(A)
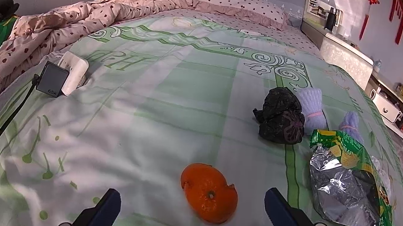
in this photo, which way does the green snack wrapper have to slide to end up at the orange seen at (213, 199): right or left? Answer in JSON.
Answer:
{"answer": "left"}
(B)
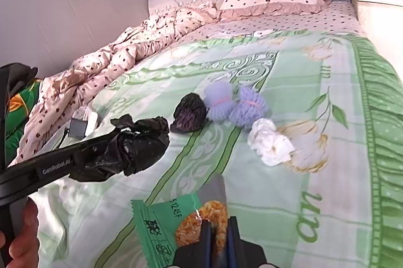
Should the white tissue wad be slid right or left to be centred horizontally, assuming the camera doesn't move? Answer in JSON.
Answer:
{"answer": "left"}
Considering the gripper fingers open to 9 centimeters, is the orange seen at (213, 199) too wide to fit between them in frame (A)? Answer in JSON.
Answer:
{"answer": false}
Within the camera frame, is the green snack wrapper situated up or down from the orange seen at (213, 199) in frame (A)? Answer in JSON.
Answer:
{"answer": "up"}
